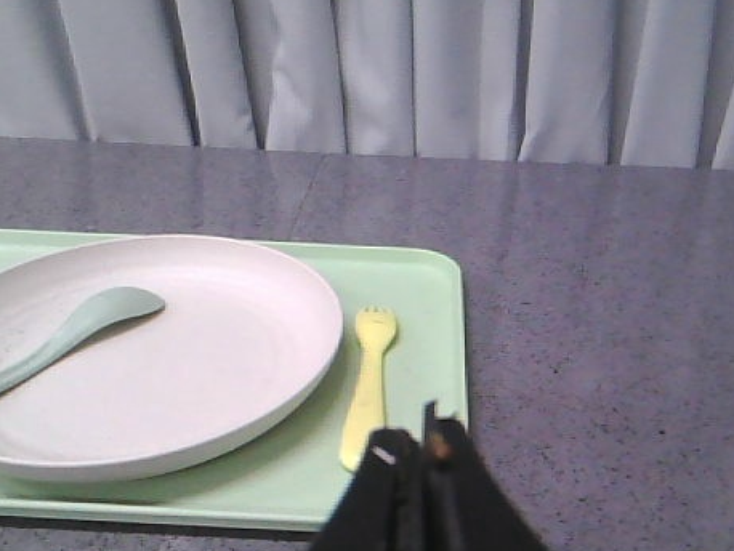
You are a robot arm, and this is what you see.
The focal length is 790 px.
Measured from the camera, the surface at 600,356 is 47.2 centimetres away.
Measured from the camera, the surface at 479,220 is 65.2 centimetres away.
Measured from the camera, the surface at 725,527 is 35.2 centimetres away.
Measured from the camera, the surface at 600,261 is 58.5 centimetres away.
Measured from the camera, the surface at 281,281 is 51.1 centimetres away.
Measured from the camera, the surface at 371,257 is 57.3 centimetres away.
